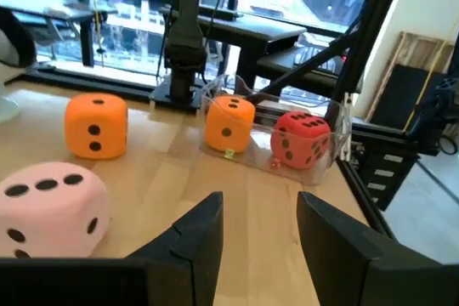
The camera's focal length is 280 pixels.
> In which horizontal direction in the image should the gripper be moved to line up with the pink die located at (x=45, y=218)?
left
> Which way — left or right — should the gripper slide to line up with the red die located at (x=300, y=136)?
right
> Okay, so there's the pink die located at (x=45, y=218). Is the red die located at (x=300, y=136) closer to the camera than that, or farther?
farther
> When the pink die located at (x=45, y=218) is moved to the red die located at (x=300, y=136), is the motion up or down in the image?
up
